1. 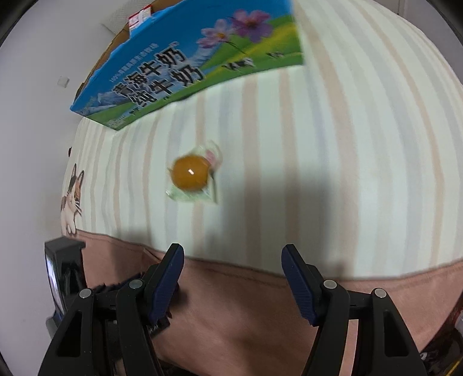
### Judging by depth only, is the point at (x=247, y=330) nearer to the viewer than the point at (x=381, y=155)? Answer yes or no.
no

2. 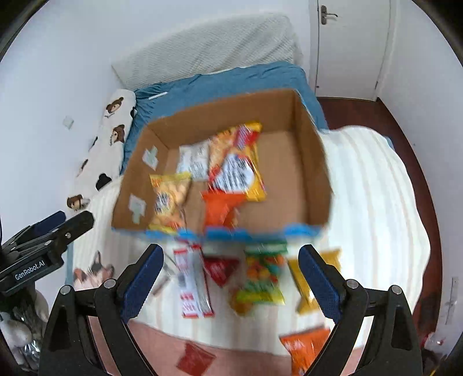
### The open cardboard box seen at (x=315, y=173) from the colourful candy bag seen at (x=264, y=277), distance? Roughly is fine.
17cm

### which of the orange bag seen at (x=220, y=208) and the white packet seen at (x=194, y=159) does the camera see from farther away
the white packet

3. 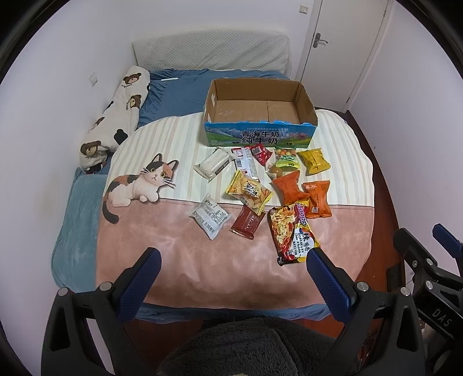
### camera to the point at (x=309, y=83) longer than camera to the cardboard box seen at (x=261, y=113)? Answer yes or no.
yes

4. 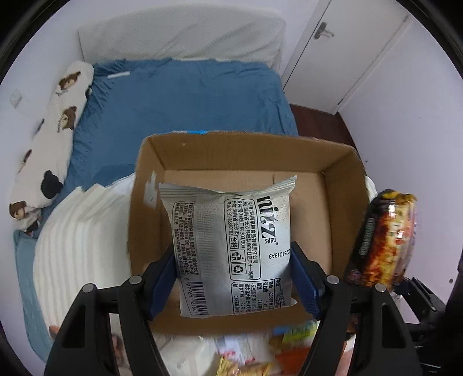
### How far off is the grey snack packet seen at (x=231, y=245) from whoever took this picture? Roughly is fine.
10cm

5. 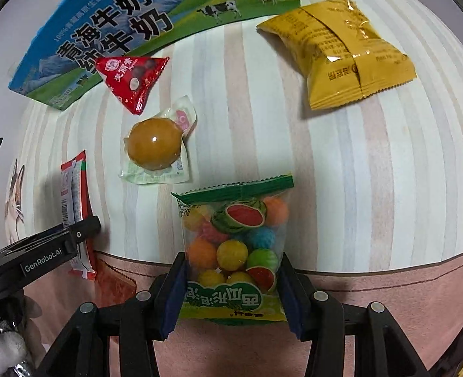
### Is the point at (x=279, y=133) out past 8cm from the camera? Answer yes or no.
yes

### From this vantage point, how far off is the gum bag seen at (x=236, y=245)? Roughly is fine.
9cm

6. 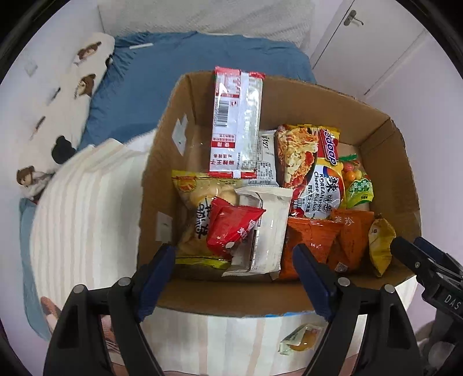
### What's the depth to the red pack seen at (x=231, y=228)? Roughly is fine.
15cm

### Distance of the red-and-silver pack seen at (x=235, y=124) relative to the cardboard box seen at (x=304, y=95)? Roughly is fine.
10cm

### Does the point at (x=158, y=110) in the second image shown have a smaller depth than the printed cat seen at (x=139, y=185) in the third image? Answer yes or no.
no

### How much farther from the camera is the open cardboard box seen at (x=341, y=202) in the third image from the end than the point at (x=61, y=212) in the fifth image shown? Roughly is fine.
7cm

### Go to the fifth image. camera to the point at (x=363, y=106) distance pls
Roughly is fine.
11cm

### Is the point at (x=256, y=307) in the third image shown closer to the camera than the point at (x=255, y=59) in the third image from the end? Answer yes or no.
yes

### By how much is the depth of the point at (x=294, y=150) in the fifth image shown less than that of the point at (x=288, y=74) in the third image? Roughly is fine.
125cm

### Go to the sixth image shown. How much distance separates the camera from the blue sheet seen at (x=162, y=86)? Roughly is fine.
62cm

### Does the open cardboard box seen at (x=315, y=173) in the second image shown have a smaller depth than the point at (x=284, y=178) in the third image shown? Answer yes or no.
yes

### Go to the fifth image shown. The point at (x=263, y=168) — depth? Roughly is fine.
14cm

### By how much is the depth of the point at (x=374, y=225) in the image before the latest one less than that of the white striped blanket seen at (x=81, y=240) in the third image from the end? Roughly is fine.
11cm

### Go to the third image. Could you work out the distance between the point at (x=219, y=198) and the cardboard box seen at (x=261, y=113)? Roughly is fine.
28cm

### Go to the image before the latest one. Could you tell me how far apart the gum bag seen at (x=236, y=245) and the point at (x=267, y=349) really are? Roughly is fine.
11cm

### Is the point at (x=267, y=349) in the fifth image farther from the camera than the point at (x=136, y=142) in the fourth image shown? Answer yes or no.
no

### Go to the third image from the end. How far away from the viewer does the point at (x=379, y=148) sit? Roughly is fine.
116cm

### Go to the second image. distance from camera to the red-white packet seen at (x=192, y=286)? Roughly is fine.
26cm

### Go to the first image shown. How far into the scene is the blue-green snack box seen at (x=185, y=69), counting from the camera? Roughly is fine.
19cm

